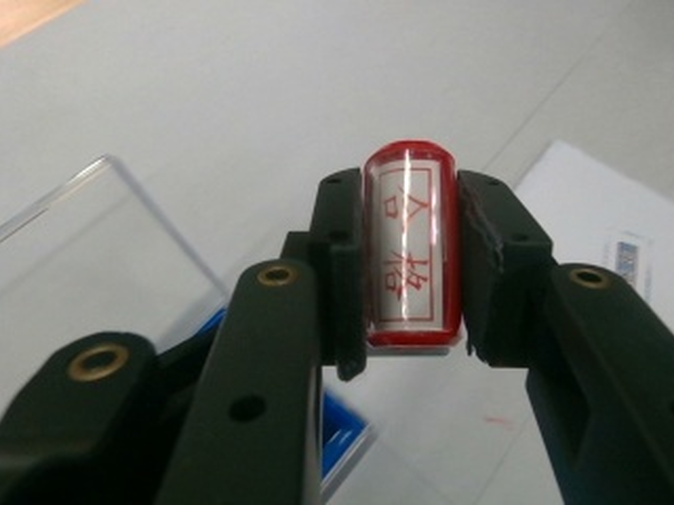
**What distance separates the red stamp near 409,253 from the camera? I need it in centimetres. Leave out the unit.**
10.0

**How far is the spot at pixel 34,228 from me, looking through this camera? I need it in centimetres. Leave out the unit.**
25.6

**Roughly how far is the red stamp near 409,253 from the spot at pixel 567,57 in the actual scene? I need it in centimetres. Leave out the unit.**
27.9

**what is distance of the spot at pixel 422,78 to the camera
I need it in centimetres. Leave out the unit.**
29.3

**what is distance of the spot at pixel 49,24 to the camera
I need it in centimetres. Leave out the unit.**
33.0

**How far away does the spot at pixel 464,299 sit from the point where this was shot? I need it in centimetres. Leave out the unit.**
9.9

